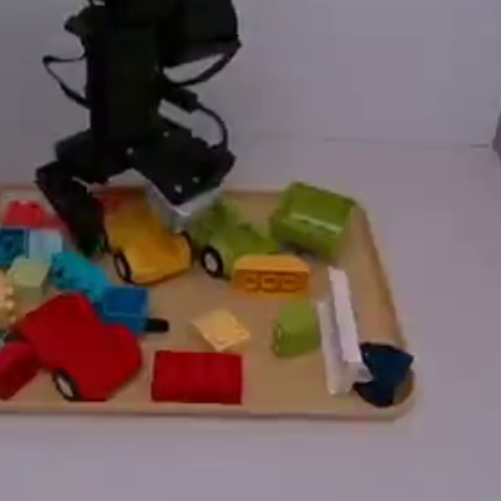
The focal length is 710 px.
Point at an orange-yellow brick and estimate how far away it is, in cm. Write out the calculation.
Position in the image: (272, 275)
Endpoints: (232, 274), (310, 274)
Size in the image = 310 - 232 = 78 px
Physical size ≈ 6.4 cm
Depth = focal length * physical size / size in the image = 710 * 6.4 / 78 = 58.3 cm
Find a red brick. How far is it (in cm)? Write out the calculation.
Position in the image: (196, 377)
Endpoints: (152, 378), (243, 378)
Size in the image = 243 - 152 = 91 px
Physical size ≈ 6.4 cm
Depth = focal length * physical size / size in the image = 710 * 6.4 / 91 = 49.9 cm
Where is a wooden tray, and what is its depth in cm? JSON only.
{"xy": [132, 407], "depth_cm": 49.6}
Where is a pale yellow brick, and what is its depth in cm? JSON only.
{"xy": [223, 328], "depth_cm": 54.6}
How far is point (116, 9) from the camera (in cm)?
50.7
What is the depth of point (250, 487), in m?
0.463
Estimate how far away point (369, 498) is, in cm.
46.0
